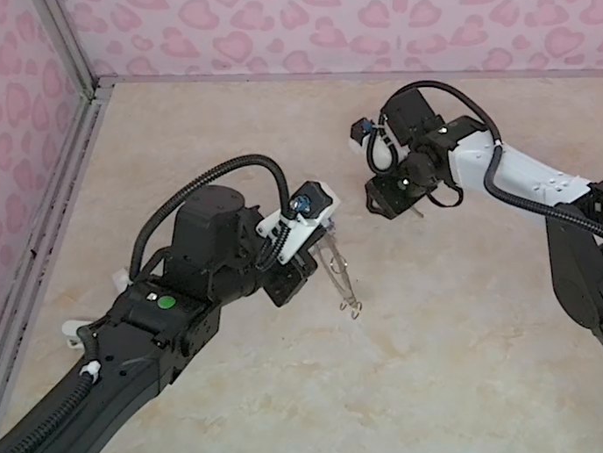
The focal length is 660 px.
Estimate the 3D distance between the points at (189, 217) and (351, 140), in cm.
42.1
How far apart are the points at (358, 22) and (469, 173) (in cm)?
49.5
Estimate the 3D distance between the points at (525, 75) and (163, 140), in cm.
68.0
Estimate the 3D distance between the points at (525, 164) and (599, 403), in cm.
37.2
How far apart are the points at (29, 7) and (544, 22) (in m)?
0.888
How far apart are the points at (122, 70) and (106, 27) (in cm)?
10.7
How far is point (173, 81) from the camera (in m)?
1.250
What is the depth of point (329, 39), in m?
1.210
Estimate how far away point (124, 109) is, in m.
1.198
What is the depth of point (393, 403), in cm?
85.9
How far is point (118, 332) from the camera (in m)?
0.555
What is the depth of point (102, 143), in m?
1.150
